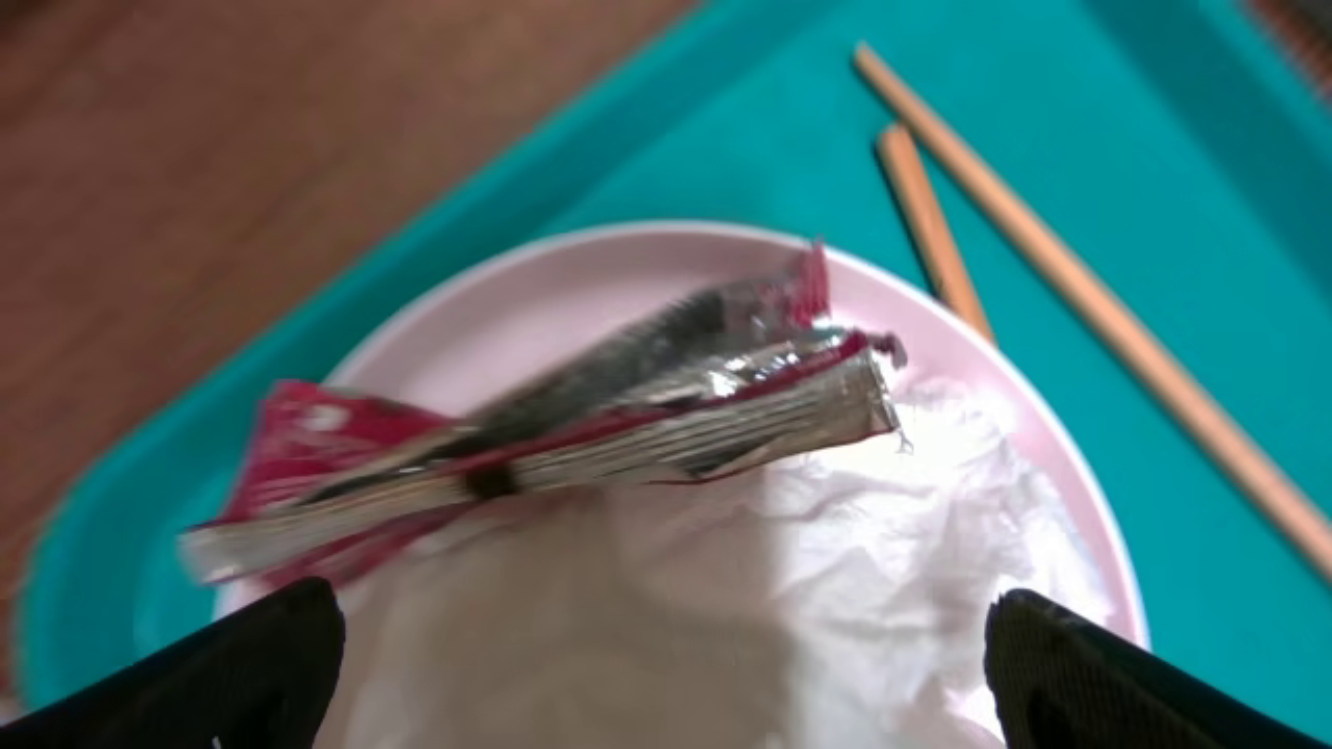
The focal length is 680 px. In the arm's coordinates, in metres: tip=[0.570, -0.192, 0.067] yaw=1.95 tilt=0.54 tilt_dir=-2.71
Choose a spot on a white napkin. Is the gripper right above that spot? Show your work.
White napkin: at (741, 612)
Where the gripper would land: (670, 549)
Error right in the image ≈ 0.015 m
Error up in the image ≈ -0.013 m
Image right, in the arm's axes = (cos(yaw), sin(yaw)) = (cos(1.95), sin(1.95)) = (-0.370, 0.929)
Image up, in the arm's axes = (-sin(yaw), cos(yaw)) = (-0.929, -0.370)
Move = error right * image right + error up * image up = 0.015 * (-0.370, 0.929) + (-0.013) * (-0.929, -0.370) = (0.007, 0.019) m
New position = tip + move = (0.570, -0.192) + (0.007, 0.019) = (0.577, -0.173) m
Length of the move = sqrt(0.007^2 + 0.019^2) = 0.02025 m
Lined up (within 0.02 m)? 0.02025 >= 0.02, so no
